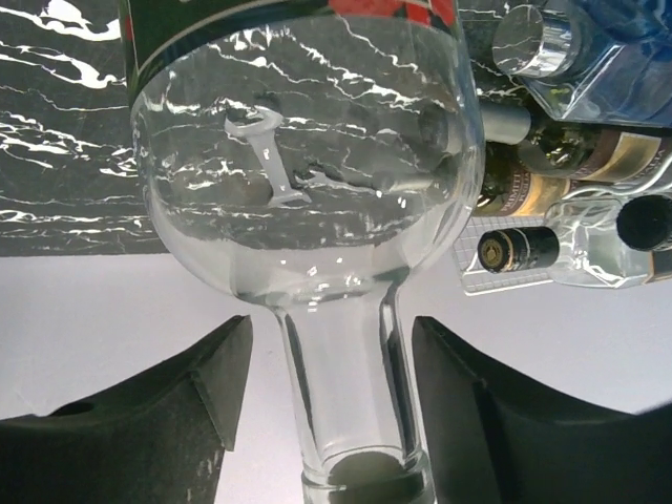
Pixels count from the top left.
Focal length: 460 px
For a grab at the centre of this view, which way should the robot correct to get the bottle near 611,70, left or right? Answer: right
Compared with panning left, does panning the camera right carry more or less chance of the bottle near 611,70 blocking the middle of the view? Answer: more
